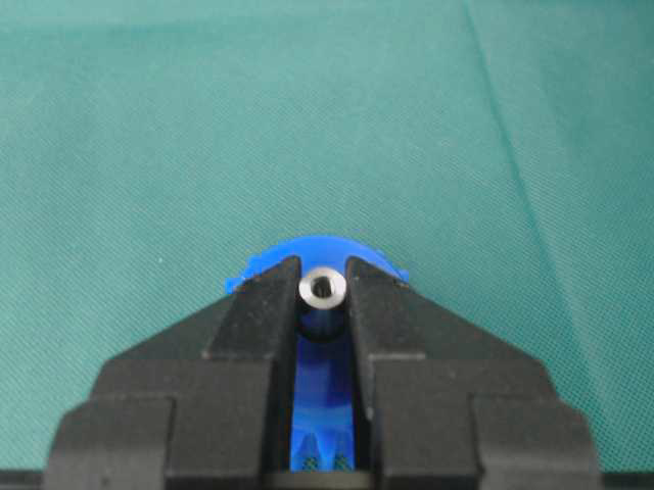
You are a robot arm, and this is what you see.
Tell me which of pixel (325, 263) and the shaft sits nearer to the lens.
The shaft.

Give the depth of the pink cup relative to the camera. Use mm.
I can't tell, because I don't see any pink cup.

